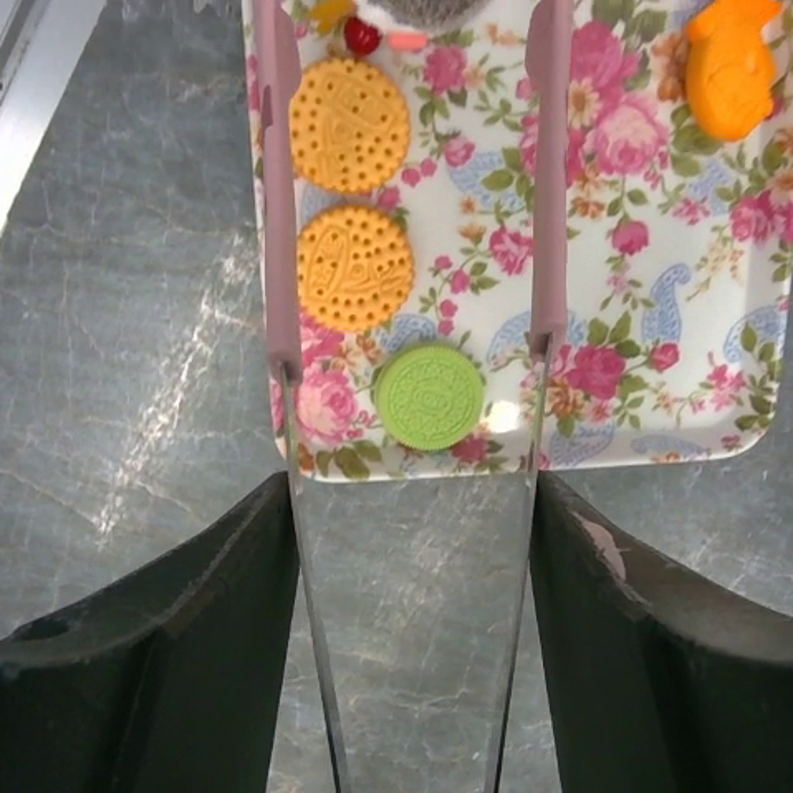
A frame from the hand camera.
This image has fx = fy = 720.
Looking at the gripper, you'd find the rose-patterned rectangular tray located at x=681, y=201 off to the right in this shot.
With the orange biscuit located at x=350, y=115 as the reference, the rose-patterned rectangular tray located at x=681, y=201 lies to the right in the picture.
